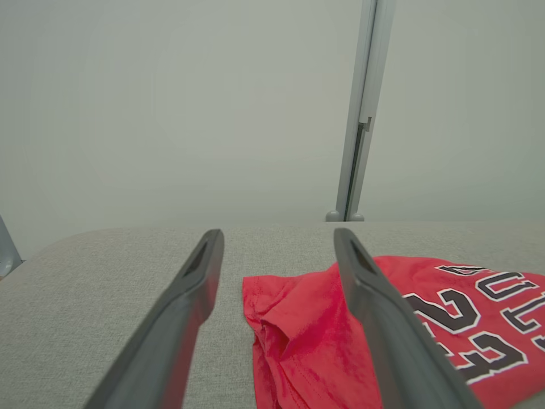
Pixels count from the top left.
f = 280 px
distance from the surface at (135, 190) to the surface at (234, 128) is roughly 32.0 centimeters
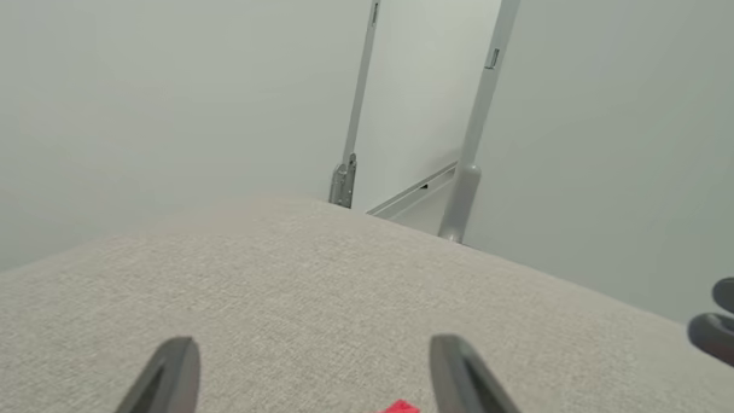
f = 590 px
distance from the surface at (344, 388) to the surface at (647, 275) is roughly 77.1 centimeters
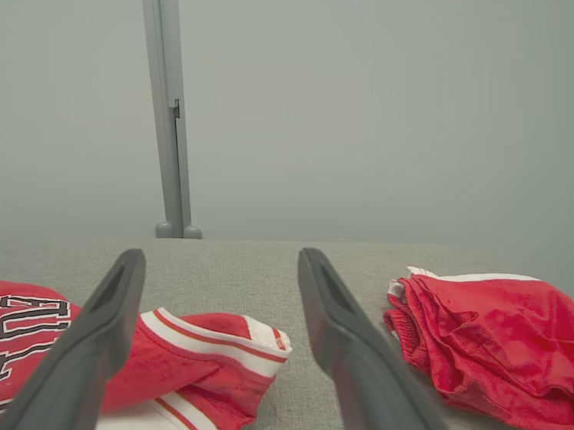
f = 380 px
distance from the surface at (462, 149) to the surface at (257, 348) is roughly 64.7 centimeters
